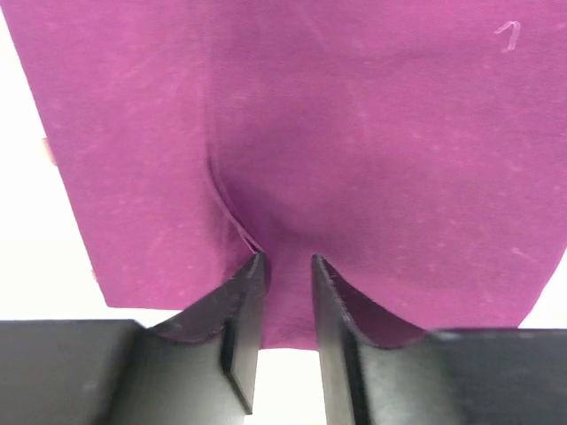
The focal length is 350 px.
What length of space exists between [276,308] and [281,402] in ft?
0.429

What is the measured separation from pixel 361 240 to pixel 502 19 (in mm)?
99

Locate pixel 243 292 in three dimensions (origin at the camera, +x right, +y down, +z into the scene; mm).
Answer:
(-13, 20, 96)

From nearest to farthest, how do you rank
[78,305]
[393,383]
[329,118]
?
[393,383], [329,118], [78,305]

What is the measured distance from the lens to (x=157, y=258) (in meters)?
0.186

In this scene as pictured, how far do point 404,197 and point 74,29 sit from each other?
15.0 centimetres

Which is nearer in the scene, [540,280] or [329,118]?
[329,118]

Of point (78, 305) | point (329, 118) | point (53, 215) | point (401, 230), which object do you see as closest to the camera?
point (329, 118)

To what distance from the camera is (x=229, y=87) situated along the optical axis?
0.136 metres

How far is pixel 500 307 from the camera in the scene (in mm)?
173

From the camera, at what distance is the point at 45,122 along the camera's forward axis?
159 millimetres

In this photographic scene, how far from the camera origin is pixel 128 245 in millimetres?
186

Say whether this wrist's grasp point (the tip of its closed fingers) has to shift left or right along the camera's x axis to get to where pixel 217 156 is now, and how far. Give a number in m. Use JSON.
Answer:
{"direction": "left", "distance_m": 0.031}

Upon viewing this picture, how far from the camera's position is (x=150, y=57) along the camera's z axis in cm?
13.4

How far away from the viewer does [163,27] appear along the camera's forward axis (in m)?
0.127

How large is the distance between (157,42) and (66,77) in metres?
0.046

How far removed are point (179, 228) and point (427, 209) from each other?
0.118 m

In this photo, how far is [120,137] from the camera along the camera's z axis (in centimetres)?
15.3

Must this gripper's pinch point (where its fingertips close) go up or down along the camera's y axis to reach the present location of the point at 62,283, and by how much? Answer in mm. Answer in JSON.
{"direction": "down", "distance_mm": 30}

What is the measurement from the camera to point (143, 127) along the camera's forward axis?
14.9 centimetres

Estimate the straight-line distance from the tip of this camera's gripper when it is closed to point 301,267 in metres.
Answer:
0.025

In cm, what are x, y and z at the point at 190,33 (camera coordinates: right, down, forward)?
(-3.7, -6.8, 12.7)

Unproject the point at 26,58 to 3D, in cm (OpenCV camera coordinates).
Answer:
(-11.1, -6.7, 14.5)

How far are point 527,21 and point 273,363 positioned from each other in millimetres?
237

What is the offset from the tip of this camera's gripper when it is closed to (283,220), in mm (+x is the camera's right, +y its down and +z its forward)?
(-2, -17, 14)

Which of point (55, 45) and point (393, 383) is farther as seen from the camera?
point (55, 45)

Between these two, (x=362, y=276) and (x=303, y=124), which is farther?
(x=362, y=276)
